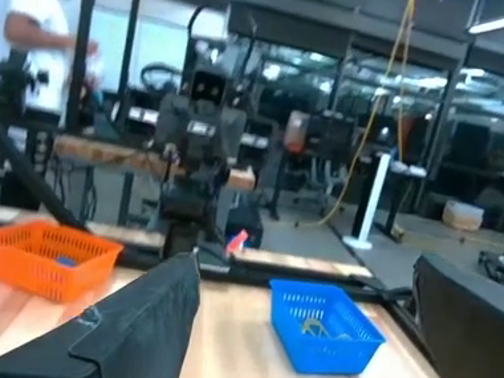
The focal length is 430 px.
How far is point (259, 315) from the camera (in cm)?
63.4
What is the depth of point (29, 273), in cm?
53.9
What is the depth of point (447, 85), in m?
4.550
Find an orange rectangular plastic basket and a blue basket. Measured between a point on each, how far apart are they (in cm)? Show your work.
Orange rectangular plastic basket: at (57, 276), depth ≈ 52.9 cm
Blue basket: at (332, 350), depth ≈ 50.5 cm
Offset in the image plane ≈ 34.4 cm
Depth offset = 52.9 − 50.5 = 2.4 cm
Total distance = √(offset in the image plane² + depth offset²) = √(34.4² + 2.4²) = 34.5 cm
